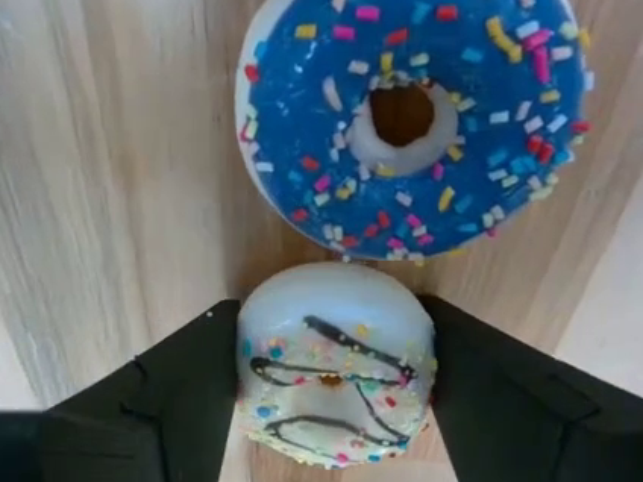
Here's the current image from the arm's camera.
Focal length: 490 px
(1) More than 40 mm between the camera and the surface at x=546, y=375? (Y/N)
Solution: Y
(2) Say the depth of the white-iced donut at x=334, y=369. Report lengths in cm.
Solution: 8.9 cm
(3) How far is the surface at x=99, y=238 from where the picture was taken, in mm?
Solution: 100 mm
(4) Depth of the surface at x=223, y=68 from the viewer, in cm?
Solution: 7.8 cm
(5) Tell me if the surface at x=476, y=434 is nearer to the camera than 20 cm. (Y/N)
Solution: Y
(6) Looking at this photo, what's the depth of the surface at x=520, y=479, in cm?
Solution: 7.0 cm
